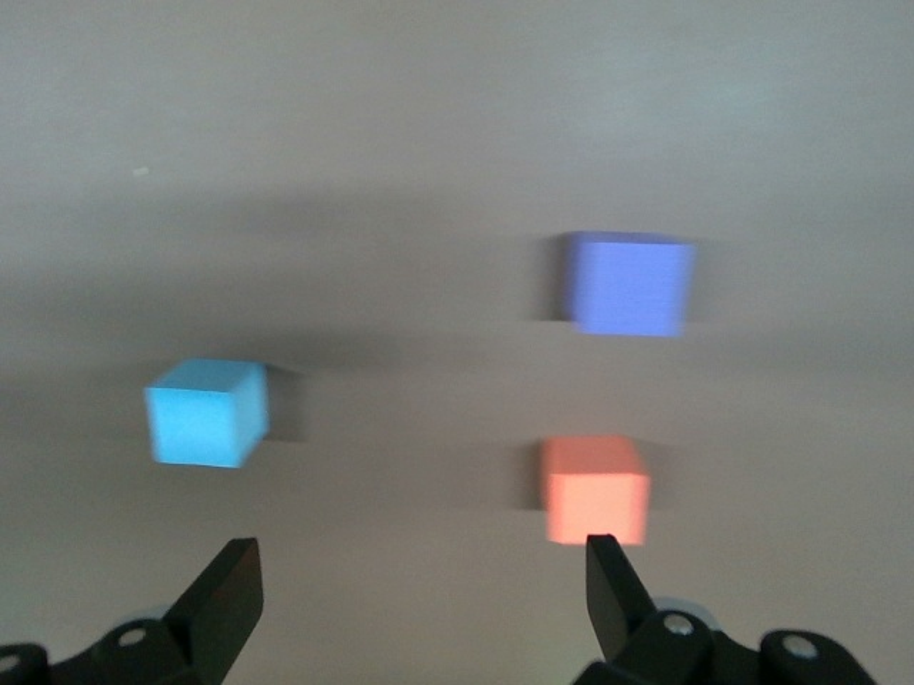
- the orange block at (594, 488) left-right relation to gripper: right
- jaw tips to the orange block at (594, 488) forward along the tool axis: 9 in
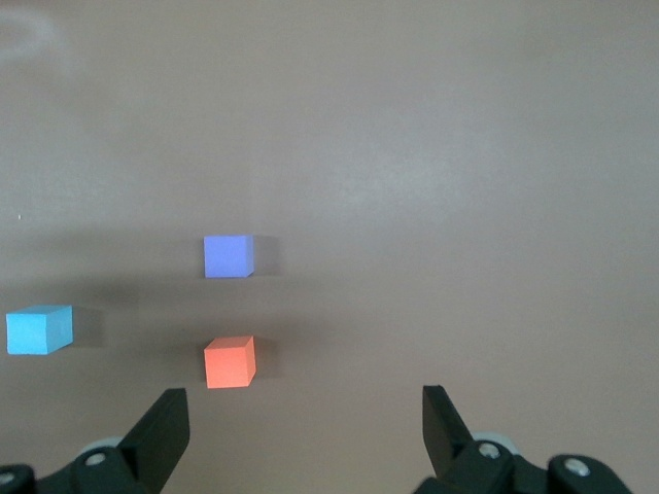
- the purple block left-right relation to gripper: left
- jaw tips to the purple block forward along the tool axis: 16 in
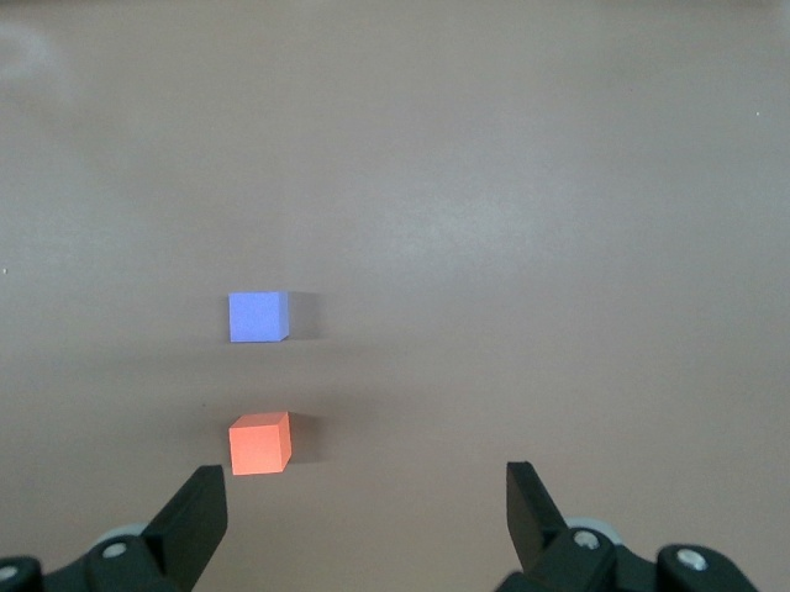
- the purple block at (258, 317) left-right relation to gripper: left
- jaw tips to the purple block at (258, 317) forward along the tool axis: 16 in
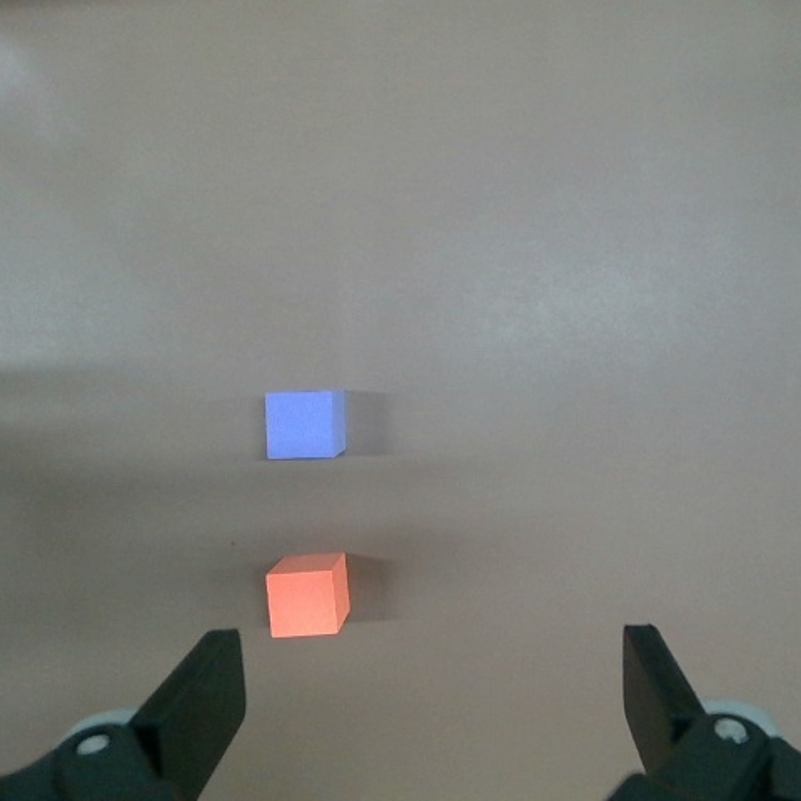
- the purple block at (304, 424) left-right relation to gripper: left
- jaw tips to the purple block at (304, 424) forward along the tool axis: 17 in
